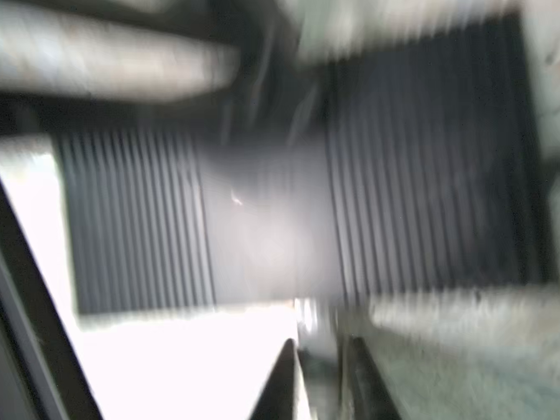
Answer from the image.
Comparing how far the spot at pixel (x=318, y=69) and the spot at pixel (x=32, y=190) are from the camera, the farther is the spot at pixel (x=32, y=190).
Comparing the spot at pixel (x=221, y=307) and the spot at pixel (x=529, y=278), the more distant object is the spot at pixel (x=221, y=307).
The spot at pixel (x=378, y=54) lies at roughly nine centimetres from the camera.
Judging by eye, the spot at pixel (x=491, y=356) is nine centimetres from the camera.
